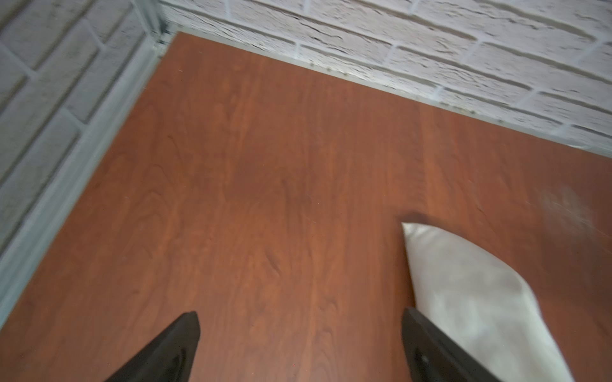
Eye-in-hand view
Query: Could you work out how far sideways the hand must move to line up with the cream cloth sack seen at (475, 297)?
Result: 0.201 m right.
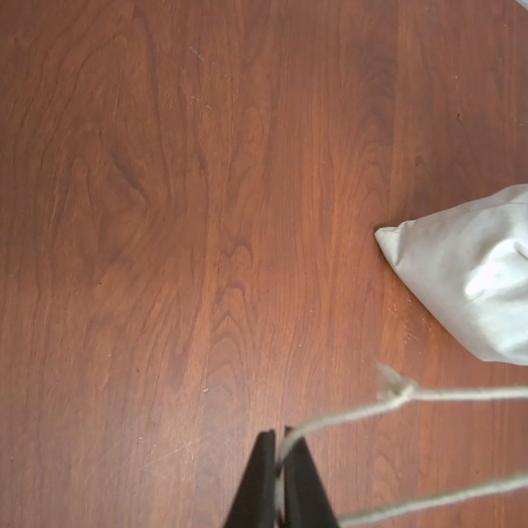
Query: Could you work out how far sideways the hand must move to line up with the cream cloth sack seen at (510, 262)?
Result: 0.163 m right.
